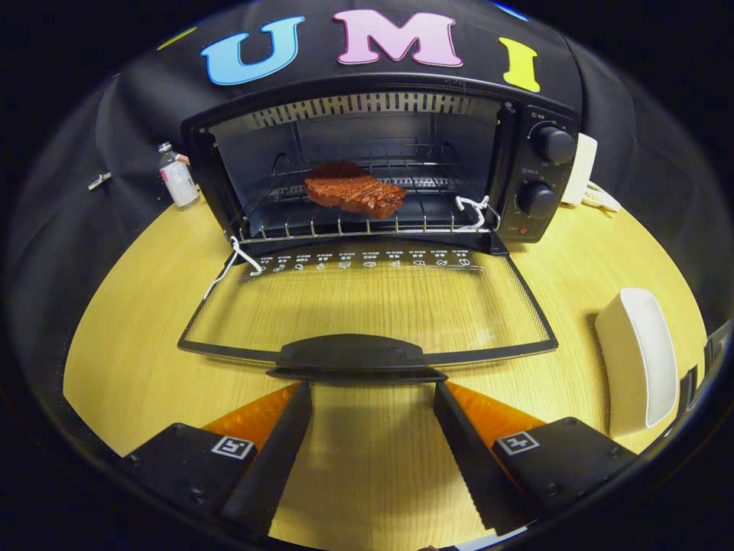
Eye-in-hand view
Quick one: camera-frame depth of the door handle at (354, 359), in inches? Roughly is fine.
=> 5 inches
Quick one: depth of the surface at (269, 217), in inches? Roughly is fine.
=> 10 inches
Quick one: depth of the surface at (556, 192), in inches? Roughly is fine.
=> 7 inches
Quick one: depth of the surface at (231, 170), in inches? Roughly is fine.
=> 8 inches
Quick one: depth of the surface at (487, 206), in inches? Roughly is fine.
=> 7 inches
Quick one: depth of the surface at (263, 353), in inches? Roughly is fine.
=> 6 inches
